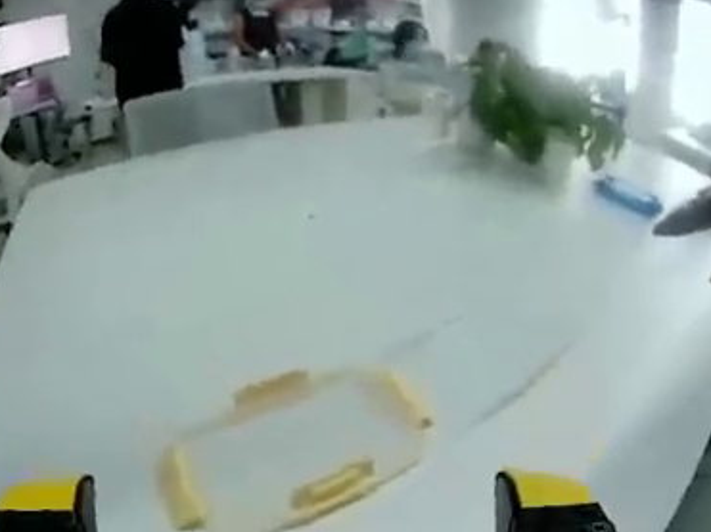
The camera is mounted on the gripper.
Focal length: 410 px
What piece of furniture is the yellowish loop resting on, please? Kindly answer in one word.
Table
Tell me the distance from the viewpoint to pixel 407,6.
About 4.693 meters.
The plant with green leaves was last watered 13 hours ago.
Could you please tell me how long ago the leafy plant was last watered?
It was last watered 13 hours ago.
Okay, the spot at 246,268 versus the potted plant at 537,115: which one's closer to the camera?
The spot at 246,268, I think.
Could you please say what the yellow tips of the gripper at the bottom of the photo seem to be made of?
They seem to be made of plastic.
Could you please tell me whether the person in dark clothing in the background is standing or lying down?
Standing up
